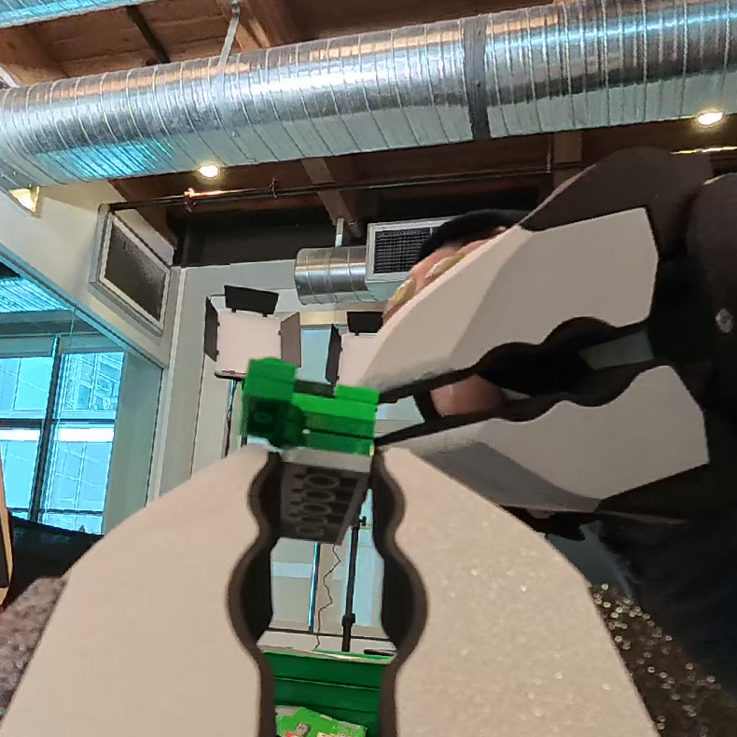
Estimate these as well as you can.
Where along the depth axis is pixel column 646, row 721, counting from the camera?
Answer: 7 cm
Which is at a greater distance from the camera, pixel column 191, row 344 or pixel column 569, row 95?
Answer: Pixel column 191, row 344
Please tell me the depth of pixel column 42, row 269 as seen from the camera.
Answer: 379 cm
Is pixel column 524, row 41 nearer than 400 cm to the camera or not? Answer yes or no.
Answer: Yes
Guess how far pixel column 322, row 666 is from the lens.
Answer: 76 cm
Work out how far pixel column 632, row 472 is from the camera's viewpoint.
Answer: 17 cm
